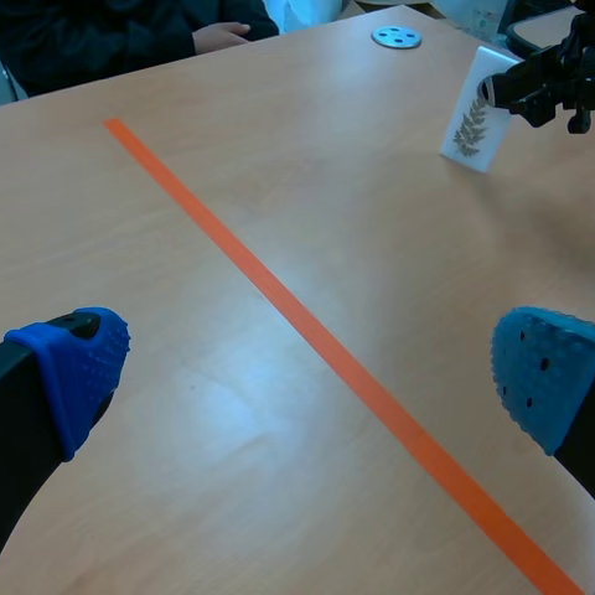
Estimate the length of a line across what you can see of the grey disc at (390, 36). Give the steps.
Real size ≈ 7.2 cm
Edges: (372, 34), (420, 40)
Size in pixels = √((420 − 372)² + (40 − 34)²) = 48 px
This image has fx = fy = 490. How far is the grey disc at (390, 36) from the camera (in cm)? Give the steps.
Depth = focal length × real size ÷ size in pixels = 490 × 7.2 ÷ 48 = 73.5 cm
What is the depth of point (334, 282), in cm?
40.9
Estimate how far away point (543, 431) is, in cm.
9.4
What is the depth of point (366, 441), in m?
0.321
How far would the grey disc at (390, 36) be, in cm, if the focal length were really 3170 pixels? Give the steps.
Depth = focal length × real size ÷ size in pixels = 3170 × 7.2 ÷ 48 = 475.5 cm
